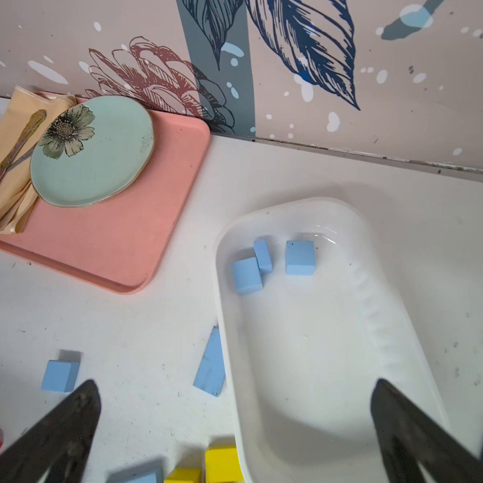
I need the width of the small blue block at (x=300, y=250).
approx. 0.032 m
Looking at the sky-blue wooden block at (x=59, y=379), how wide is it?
approx. 0.035 m
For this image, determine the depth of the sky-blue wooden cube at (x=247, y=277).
approx. 0.299 m
